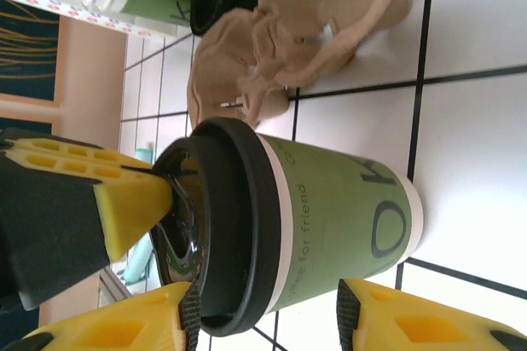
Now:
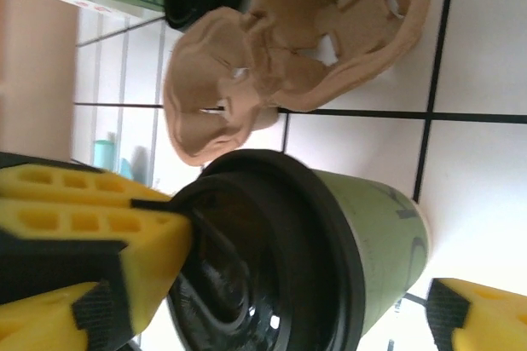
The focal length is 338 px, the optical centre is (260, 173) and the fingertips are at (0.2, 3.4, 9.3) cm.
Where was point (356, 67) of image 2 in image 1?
[344, 37]
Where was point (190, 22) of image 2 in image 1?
[209, 27]
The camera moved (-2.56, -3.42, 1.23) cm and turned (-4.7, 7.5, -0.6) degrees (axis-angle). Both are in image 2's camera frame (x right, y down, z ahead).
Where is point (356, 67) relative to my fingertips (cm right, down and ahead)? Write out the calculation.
In image 1: (344, 37)
Lens distortion: small
Without the rotation = (344, 37) rotated by (4.7, -7.5, 0.6) degrees = (302, 8)
Disparity in y = 8 - 67 = -59 px
Pixels from centre = 8 - 173 = -165 px
Depth = (focal length * move down - pixels from centre * move ahead) / disparity = (338 * (-3.42) - (-165) * 1.23) / (-59) = (-1155.96 - (-202.95)) / (-59) = -953.01 / (-59) = 16.2 cm
Right of the camera = (x - centre x) * depth / focal length = (356 - 260) * 16.2 / 338 = 4.6 cm
Down from the camera = (y - centre y) * depth / focal length = (67 - 173) * 16.2 / 338 = -5.1 cm
From the fingertips = (right, down, depth) - fingertips = (4.6, -5.1, 16.2) - (0.2, 3.4, 9.3) = (4.4, -8.5, 6.9) cm
Between the fingers? no
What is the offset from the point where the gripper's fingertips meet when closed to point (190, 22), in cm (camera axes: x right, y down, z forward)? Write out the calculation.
In image 1: (209, 27)
Lens distortion: small
Without the rotation = (209, 27) rotated by (4.7, -7.5, 0.6) degrees = (161, -13)
Disparity in y = -13 - 22 = -35 px
Pixels from centre = -13 - 173 = -186 px
Depth = (focal length * move down - pixels from centre * move ahead) / disparity = (338 * (-3.42) - (-186) * 1.23) / (-35) = (-1155.96 - (-228.78)) / (-35) = -927.18 / (-35) = 26.5 cm
Right of the camera = (x - centre x) * depth / focal length = (190 - 260) * 26.5 / 338 = -5.5 cm
Down from the camera = (y - centre y) * depth / focal length = (22 - 173) * 26.5 / 338 = -11.8 cm
From the fingertips = (right, down, depth) - fingertips = (-5.5, -11.8, 26.5) - (0.2, 3.4, 9.3) = (-5.7, -15.2, 17.2) cm
Between the fingers? no
